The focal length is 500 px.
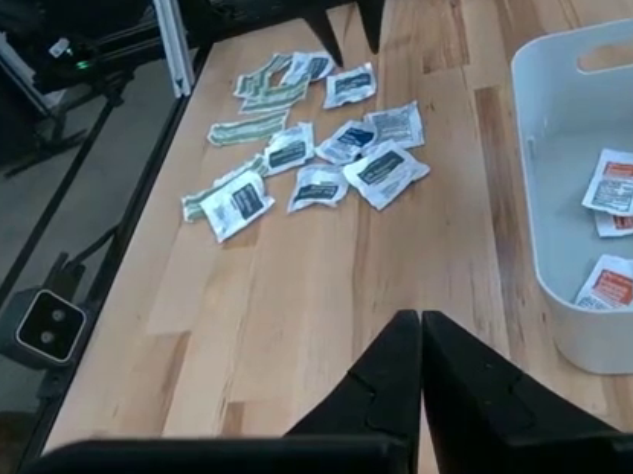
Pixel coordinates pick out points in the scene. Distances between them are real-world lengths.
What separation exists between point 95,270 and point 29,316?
90mm

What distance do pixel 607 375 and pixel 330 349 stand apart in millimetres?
159

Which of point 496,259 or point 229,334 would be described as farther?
point 229,334

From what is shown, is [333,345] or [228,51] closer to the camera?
[333,345]

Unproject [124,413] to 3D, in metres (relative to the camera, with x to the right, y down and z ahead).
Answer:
(-0.126, 0.118, 0.345)

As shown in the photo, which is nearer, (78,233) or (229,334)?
(229,334)

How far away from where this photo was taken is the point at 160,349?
1.207 ft

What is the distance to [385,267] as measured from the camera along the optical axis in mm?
334

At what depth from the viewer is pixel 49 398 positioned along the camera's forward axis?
375 mm

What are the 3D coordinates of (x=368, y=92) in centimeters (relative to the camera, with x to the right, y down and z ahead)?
(5.0, -13.5, 46.2)

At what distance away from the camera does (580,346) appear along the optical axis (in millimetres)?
220

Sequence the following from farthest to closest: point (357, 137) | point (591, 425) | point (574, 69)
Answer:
point (357, 137)
point (574, 69)
point (591, 425)

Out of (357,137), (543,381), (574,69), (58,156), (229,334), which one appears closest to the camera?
(543,381)

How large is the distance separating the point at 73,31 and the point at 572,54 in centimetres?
67.1

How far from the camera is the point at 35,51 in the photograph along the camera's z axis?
28.31 inches

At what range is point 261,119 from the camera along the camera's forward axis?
1.639 feet

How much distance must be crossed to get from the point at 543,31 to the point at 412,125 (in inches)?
6.09

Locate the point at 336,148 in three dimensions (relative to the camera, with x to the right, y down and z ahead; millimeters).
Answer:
(18, -76, 426)

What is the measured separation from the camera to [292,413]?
296 millimetres

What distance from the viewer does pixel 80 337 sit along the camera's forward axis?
395mm

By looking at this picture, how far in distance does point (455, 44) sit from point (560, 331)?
0.331 meters

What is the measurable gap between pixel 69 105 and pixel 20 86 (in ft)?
1.332

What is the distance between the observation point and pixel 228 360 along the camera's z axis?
338 mm
